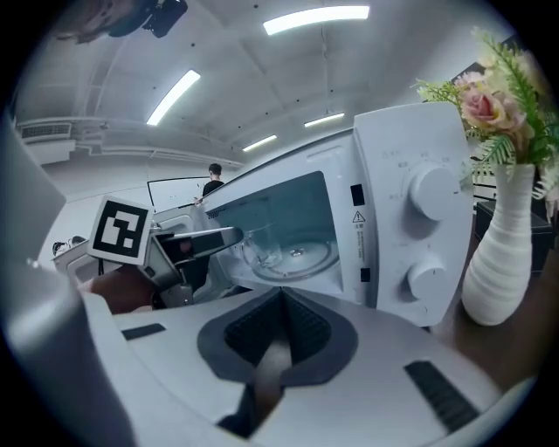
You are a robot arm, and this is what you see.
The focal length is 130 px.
### For the log: distance between the cup near 263,246 and pixel 286,148?
Roughly 528.2 centimeters.

### Range to the cup near 263,246?
Roughly 31.0 centimeters.

### How far off is pixel 286,148 from whoever took this picture?
Roughly 469.0 centimeters.

### Is pixel 369,180 or is pixel 283,251 the farther one from the camera?
Pixel 283,251.

### How much distance separates the camera from pixel 251,133?
Roughly 437.6 centimeters.

### How much further from the lens than pixel 355,295 is pixel 309,110?
Roughly 358.3 centimeters.

